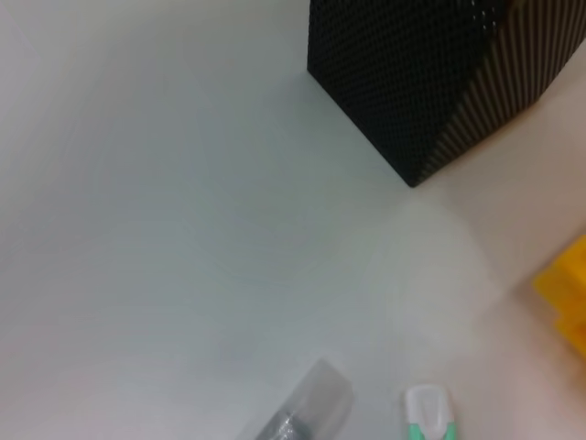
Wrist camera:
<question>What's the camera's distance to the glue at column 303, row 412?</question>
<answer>about 19.4cm</answer>
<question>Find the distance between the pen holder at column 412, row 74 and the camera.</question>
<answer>about 17.4cm</answer>
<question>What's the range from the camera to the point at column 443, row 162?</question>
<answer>about 21.7cm</answer>
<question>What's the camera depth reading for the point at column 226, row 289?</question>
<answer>about 20.8cm</answer>
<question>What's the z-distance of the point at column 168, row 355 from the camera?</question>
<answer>about 20.0cm</answer>
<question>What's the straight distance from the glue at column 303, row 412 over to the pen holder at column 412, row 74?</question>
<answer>about 11.9cm</answer>
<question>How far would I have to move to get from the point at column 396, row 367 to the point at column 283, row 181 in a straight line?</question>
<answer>about 8.3cm</answer>
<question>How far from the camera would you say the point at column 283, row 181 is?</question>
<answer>about 22.2cm</answer>
